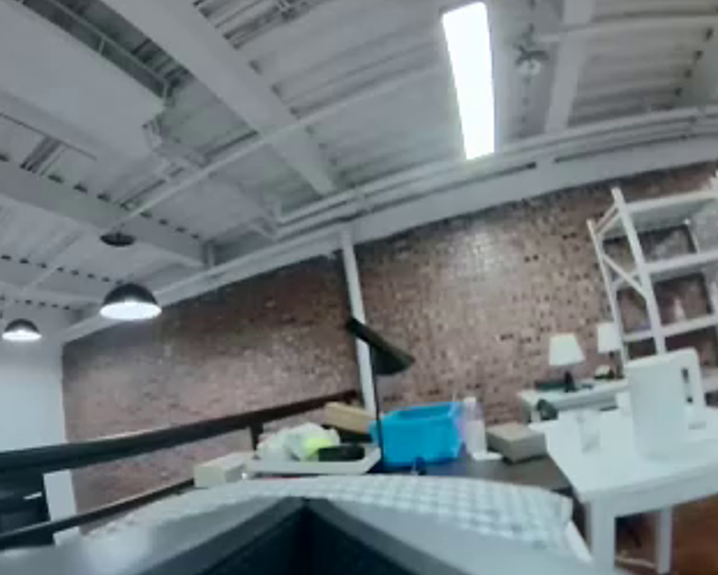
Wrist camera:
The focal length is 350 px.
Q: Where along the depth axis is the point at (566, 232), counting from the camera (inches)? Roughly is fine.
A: Maybe 114 inches.
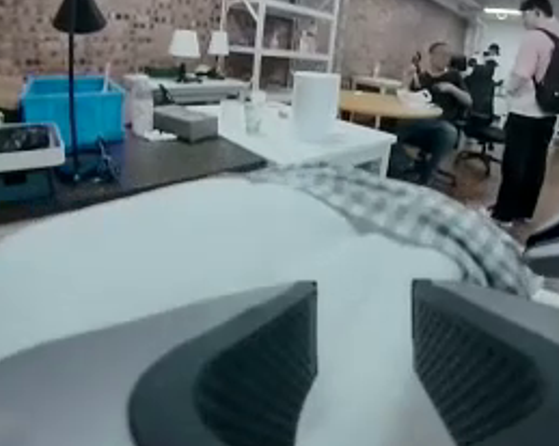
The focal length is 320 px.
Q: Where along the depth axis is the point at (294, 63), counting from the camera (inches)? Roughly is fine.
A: Maybe 136 inches.
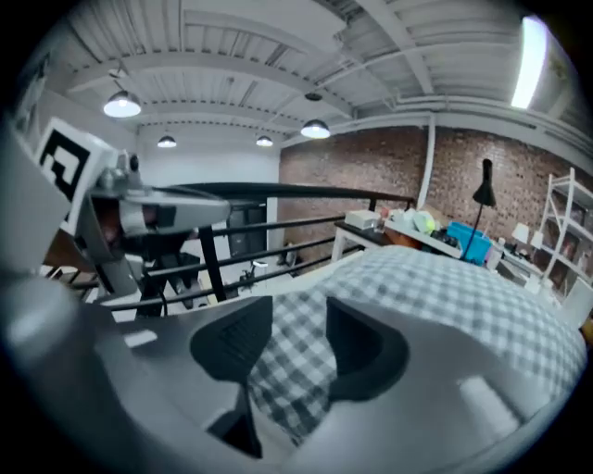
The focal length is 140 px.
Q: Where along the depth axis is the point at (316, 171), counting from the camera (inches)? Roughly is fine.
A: Maybe 170 inches.
